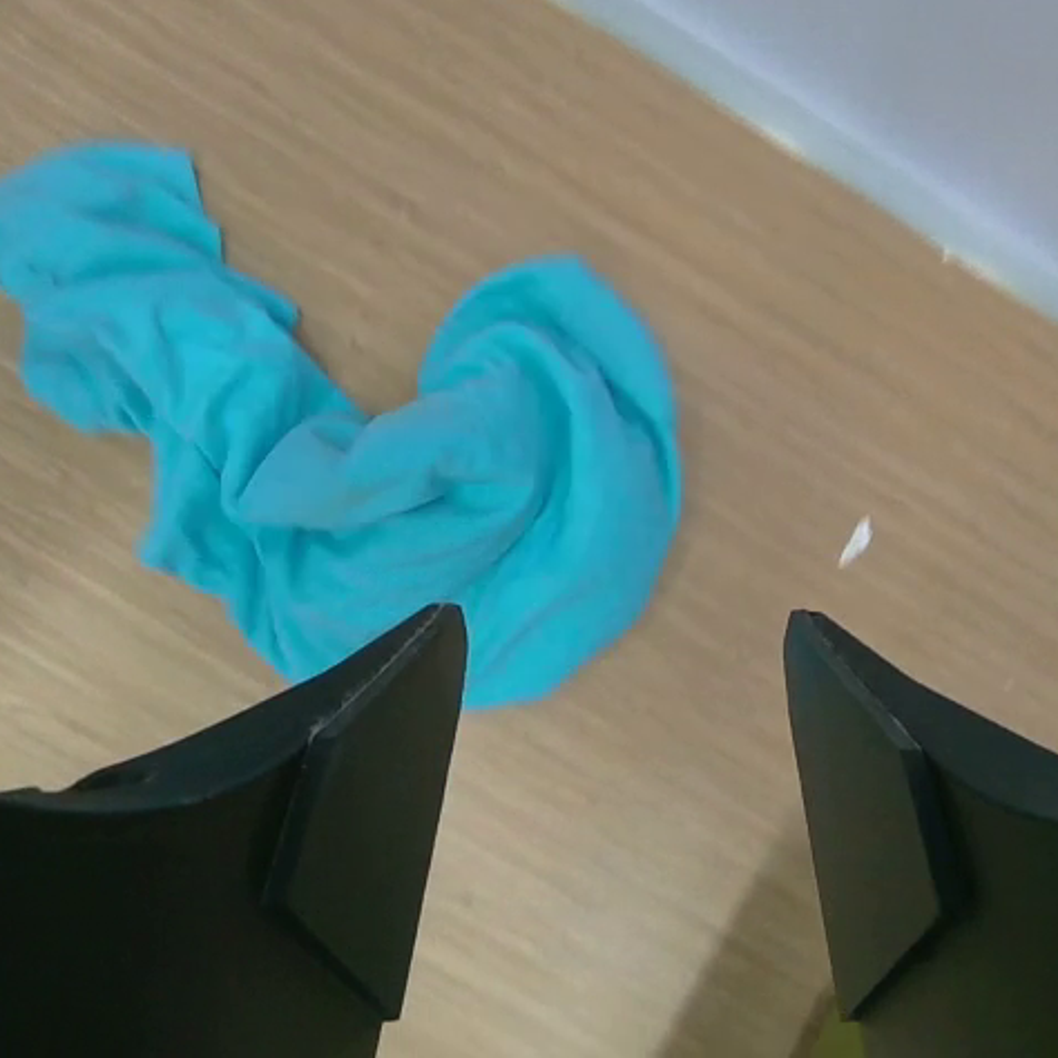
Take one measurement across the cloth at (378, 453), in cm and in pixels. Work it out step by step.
Actual size ≈ 33.8 cm
Edge pixels: (24, 357), (672, 533)
Size in the image = √((672 - 24)² + (533 - 357)²) = 671 px
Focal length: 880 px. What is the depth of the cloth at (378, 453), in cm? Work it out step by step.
Depth = focal length × actual size / size in the image = 880 × 33.8 / 671 = 44.3 cm
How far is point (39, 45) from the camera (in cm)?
46.6
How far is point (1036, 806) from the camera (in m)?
0.07
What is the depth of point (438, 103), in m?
0.49
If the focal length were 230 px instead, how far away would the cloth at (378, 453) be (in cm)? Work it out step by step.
Depth = focal length × actual size / size in the image = 230 × 33.8 / 671 = 11.6 cm
